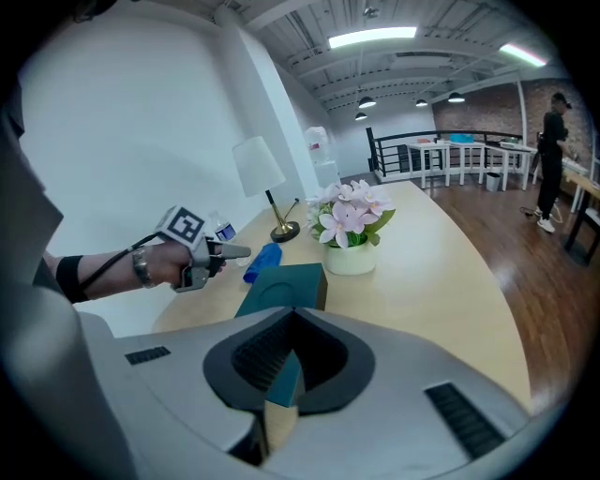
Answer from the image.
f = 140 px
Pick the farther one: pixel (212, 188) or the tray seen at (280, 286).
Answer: Pixel (212, 188)
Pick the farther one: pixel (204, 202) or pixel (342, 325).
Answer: Pixel (204, 202)
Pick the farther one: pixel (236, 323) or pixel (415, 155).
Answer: Pixel (415, 155)
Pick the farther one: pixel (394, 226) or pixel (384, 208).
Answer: Pixel (394, 226)
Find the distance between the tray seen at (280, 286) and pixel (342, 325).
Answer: Roughly 8.5 inches
